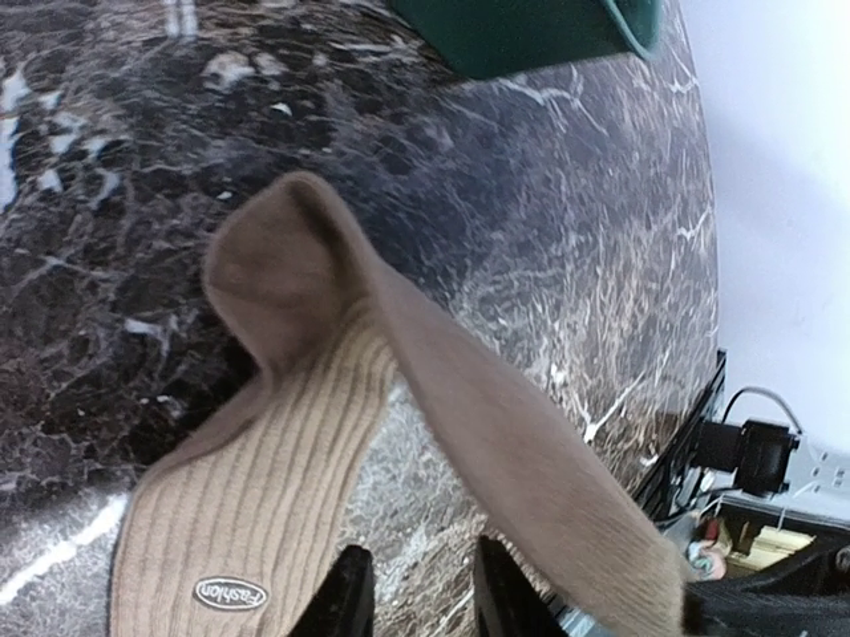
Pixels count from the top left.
Would the gripper still be short of the green tray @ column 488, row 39 after advancing 200 mm in the direction it points?

no

Given the gripper's current pointing direction, how far ahead of the fingertips is the ribbed tan sock @ column 299, row 284 (millimetres)? Answer in a sentence.

Moving straight along its axis, the tool tip reaches the level of the ribbed tan sock @ column 299, row 284 after 68 mm.

How big is the sideways gap from the hand to the ribbed tan sock @ column 299, row 284, and which way (millimetres)? Answer in a sentence.

The sideways correction needed to align the end effector with the ribbed tan sock @ column 299, row 284 is 38 mm to the left.

what in-plane offset gets the end effector aligned with the green tray in the wrist cam view
(in millimetres) Answer in a sentence.

For a straight-on approach to the green tray, shift the end effector 25 mm to the right and 124 mm up.

